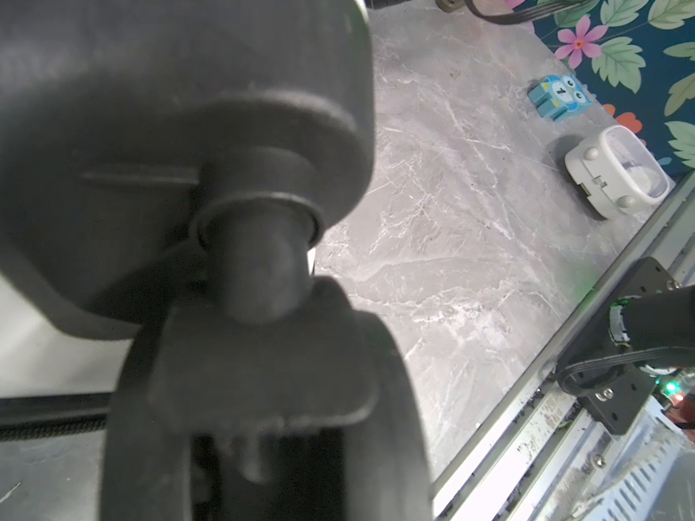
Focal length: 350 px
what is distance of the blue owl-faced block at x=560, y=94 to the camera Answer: It's 501 mm away.
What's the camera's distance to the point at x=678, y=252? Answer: Its depth is about 499 mm.
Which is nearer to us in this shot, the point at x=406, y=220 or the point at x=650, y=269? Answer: Pretty sure it's the point at x=406, y=220.
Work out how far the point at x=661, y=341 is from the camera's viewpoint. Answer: I'd say 362 mm.
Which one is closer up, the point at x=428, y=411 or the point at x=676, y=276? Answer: It's the point at x=428, y=411.
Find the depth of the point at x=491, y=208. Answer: 411 mm from the camera.
